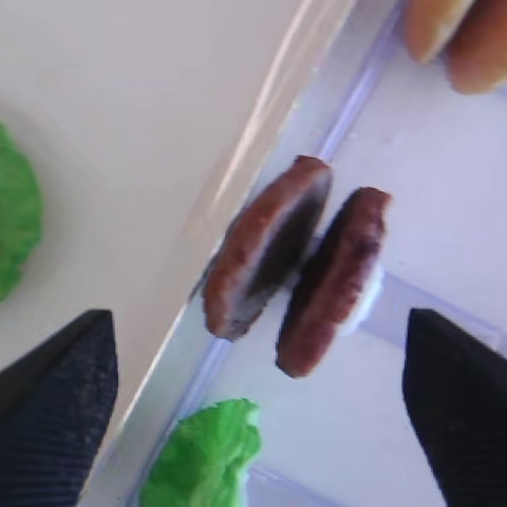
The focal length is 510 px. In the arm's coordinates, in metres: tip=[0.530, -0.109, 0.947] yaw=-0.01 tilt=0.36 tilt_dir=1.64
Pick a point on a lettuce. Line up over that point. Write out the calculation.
Lettuce: at (201, 467)
Going straight down, the gripper lands at: (264, 293)
Offset right in the picture ~ -0.031 m
Offset up in the picture ~ -0.090 m
Picture right, in the arm's axes = (cos(yaw), sin(yaw)) = (cos(-0.01), sin(-0.01)) = (1.000, -0.010)
Picture up, in the arm's axes = (-sin(yaw), cos(yaw)) = (0.010, 1.000)
Move = offset right * picture right + offset up * picture up = -0.031 * (1.000, -0.010) + (-0.090) * (0.010, 1.000) = (-0.032, -0.090) m
New position = tip + move = (0.530, -0.109) + (-0.032, -0.090) = (0.498, -0.199) m
Length of the move = sqrt((-0.032)**2 + (-0.090)**2) = 0.096 m
Lined up before the move (within 0.02 m)? 0.096 >= 0.02, so no
